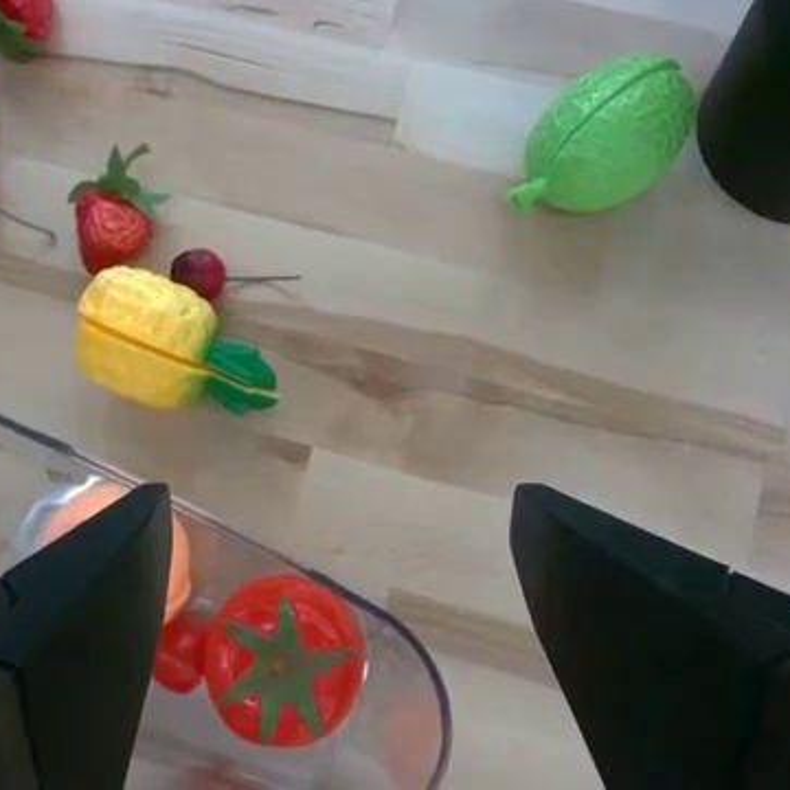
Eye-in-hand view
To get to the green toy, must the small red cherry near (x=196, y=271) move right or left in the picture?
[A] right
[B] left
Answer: A
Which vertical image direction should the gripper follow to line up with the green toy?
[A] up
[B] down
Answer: A
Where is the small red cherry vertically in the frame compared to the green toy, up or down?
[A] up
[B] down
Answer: B
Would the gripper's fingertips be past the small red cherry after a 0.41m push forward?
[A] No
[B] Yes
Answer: B
